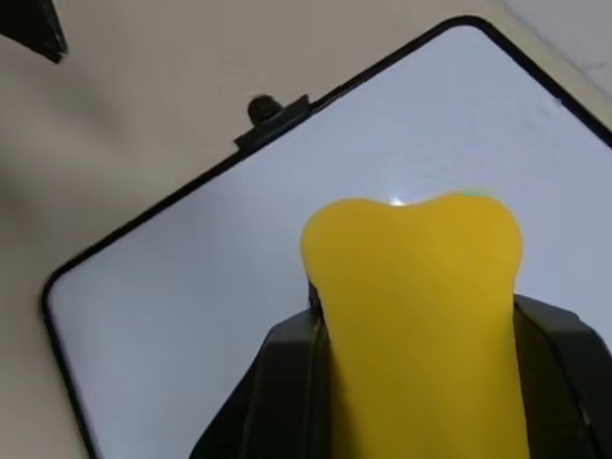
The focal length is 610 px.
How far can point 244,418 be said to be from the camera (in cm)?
7.0

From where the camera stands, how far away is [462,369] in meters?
0.086

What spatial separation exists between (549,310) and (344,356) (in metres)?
0.032

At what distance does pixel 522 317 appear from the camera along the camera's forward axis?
0.086m

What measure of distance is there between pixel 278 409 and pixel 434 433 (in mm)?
27

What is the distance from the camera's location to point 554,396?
70 mm

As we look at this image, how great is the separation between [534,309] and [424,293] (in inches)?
0.65

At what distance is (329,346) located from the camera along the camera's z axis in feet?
0.295

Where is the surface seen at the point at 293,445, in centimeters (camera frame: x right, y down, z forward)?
(-0.1, 2.3, 6.4)

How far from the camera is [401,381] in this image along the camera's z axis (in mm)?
87

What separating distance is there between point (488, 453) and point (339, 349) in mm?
26

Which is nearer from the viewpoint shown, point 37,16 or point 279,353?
point 279,353

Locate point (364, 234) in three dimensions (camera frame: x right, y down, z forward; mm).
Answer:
(9, 1, 97)

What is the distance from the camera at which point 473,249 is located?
0.312ft

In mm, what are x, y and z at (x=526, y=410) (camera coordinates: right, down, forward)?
(31, 25, 81)

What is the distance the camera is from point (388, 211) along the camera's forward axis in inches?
3.92

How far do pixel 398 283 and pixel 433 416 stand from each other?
0.82 inches

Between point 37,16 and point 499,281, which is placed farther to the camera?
point 37,16

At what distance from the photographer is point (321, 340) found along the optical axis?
0.287ft
